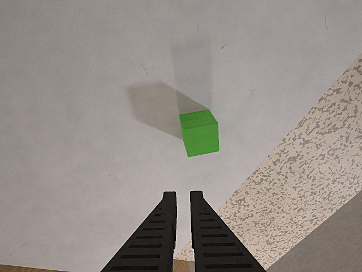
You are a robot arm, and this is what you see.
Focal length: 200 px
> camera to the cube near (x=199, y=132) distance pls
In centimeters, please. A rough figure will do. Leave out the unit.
17
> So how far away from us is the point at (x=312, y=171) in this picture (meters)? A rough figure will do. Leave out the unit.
0.26
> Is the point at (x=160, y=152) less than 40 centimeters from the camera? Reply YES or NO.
YES.
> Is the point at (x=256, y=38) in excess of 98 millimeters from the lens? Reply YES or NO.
YES.
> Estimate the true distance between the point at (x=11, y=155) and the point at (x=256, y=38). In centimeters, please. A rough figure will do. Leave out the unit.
24
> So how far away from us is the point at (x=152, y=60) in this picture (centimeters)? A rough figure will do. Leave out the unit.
16
